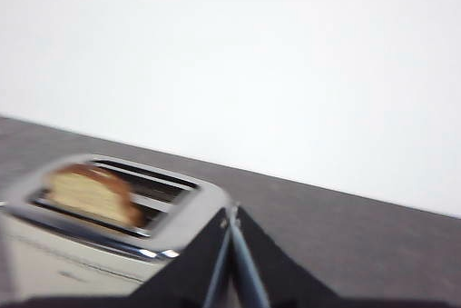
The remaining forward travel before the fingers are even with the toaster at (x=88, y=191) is 27 centimetres.
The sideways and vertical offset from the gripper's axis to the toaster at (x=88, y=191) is 15 centimetres to the left and 13 centimetres down.
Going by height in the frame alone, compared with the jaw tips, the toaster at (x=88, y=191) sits higher.
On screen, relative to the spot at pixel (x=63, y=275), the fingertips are higher.
